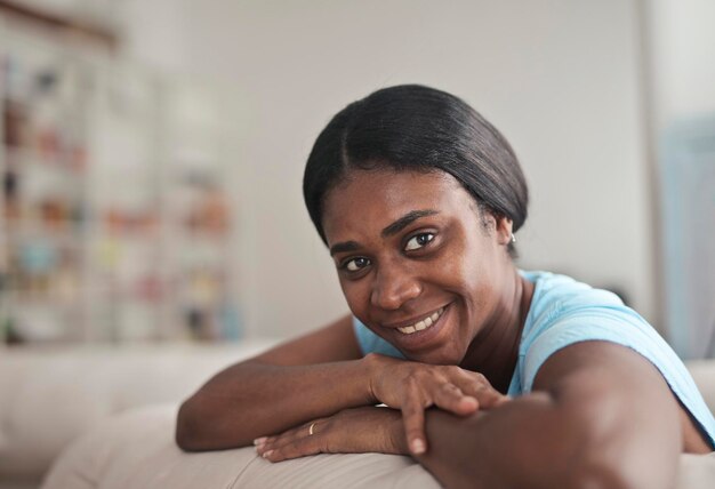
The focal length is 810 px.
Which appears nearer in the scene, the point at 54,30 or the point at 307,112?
the point at 54,30

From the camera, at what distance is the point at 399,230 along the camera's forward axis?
1.10 m

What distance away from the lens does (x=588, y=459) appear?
729 mm

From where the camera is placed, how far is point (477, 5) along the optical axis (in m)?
5.61

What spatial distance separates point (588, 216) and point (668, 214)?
1.42 metres

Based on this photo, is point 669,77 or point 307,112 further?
point 307,112

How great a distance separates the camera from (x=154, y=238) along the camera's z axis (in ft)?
19.1

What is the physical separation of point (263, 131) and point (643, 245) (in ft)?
10.5

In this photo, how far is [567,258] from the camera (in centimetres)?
520

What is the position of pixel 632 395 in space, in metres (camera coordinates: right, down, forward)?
(0.27, 0.15, 0.80)

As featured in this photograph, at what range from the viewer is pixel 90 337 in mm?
5332

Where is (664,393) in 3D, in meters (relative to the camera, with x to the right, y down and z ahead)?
(0.33, 0.16, 0.86)

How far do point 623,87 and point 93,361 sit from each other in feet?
13.2

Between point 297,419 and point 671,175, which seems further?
point 671,175

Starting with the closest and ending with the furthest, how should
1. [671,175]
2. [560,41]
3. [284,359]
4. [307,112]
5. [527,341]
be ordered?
1. [527,341]
2. [284,359]
3. [671,175]
4. [560,41]
5. [307,112]

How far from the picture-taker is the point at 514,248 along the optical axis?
138 centimetres

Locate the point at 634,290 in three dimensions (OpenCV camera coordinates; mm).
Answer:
(1748, 292, 5090)

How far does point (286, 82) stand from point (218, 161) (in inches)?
33.7

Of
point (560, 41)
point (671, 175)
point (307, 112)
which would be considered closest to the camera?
point (671, 175)

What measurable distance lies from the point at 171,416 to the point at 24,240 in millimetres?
3718

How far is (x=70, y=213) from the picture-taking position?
5234 mm

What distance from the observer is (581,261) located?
5.18 metres

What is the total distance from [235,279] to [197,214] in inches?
25.5
